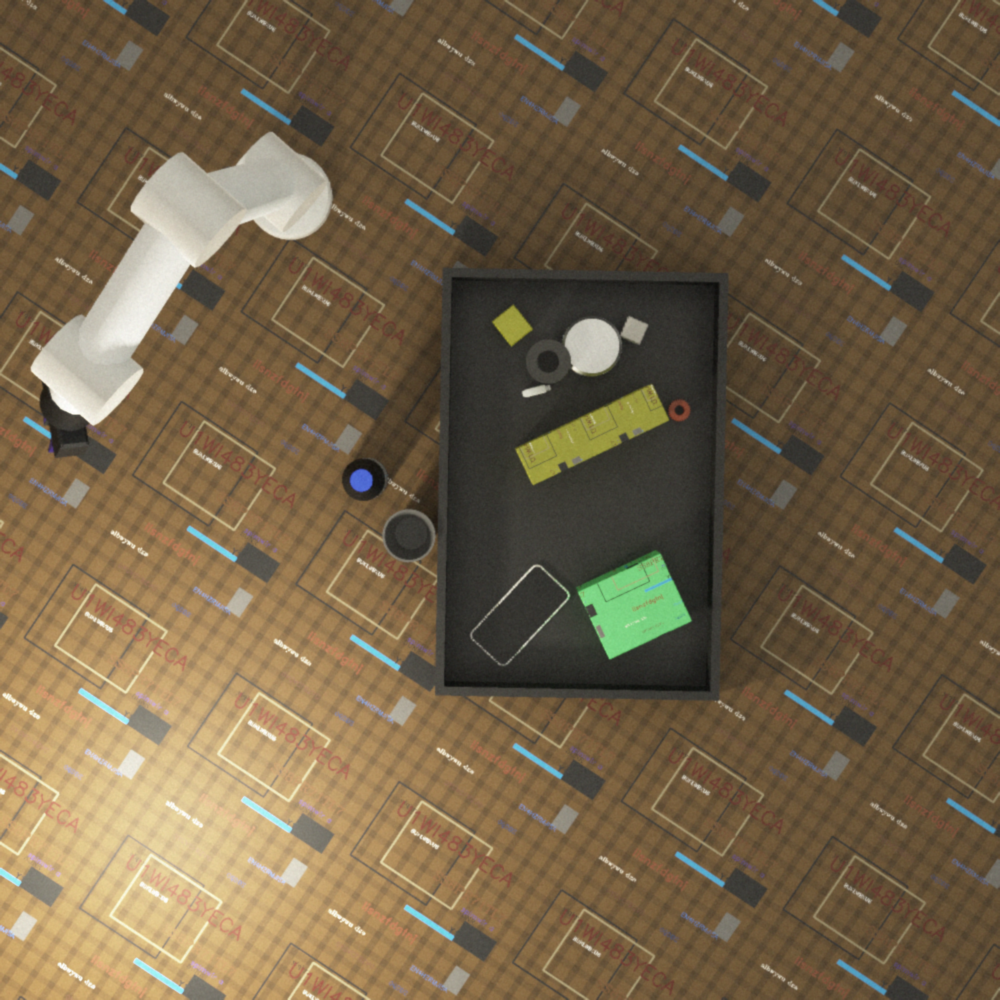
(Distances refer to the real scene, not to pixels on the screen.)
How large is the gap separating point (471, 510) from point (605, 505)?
192mm

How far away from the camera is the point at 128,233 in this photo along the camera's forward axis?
3.182m

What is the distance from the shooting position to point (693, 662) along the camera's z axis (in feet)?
10.492

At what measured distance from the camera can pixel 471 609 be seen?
3.195m

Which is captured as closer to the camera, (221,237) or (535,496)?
(221,237)

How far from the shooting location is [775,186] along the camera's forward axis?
318.2 centimetres

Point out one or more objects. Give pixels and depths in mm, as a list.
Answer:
- bottle [365, 479]: 3046 mm
- box [592, 434]: 3023 mm

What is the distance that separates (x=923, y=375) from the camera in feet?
10.465

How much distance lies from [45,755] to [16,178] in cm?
82.9

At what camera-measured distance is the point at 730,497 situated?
319.4 cm

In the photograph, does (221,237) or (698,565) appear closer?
(221,237)

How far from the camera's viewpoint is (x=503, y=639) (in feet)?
10.461

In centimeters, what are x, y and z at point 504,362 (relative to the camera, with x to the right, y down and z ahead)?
(0.6, -19.7, 318.5)

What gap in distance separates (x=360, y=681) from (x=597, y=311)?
24.84 inches

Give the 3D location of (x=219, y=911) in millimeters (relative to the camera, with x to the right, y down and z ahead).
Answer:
(-405, 594, 3210)

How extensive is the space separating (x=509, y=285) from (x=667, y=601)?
50.6cm

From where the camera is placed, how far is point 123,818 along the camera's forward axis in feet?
10.519
